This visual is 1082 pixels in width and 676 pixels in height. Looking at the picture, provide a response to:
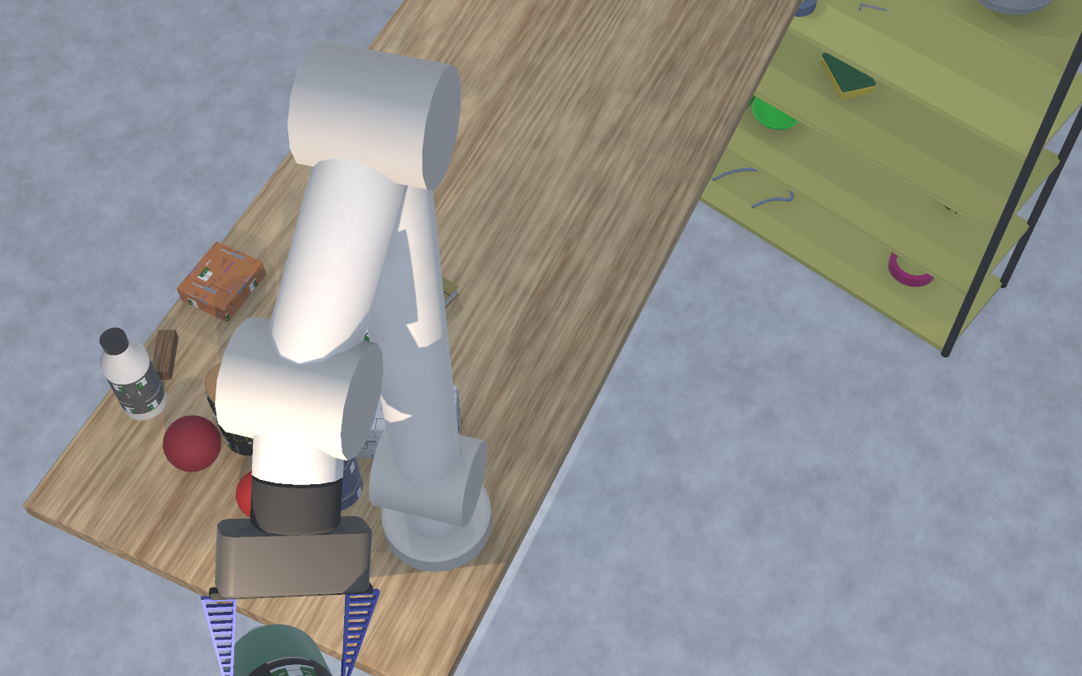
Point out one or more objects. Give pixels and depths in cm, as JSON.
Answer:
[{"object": "ball", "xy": [192, 443], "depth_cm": 152.3}, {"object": "box", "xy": [221, 281], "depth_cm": 169.1}]

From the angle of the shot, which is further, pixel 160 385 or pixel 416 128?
pixel 160 385

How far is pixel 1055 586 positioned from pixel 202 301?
1582 mm

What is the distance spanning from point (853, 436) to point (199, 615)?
125.6 cm

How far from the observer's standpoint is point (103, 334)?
151.4 centimetres

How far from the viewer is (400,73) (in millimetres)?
951

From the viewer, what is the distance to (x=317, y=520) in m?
1.033

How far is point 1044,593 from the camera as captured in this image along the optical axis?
2.342m

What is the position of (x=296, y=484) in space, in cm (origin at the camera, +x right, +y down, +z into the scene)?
(-18.9, 11.4, 102.1)

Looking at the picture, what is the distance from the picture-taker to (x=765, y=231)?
2.785m

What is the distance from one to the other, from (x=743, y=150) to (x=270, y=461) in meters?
1.811

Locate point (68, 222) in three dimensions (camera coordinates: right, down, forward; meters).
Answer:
(-1.019, -0.249, 2.842)

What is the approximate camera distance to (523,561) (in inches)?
94.11

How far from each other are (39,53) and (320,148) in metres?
2.454

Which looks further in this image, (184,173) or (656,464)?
(184,173)

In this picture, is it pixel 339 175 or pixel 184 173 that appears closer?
pixel 339 175

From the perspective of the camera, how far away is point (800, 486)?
2.466 metres

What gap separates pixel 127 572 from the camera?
2.390 m
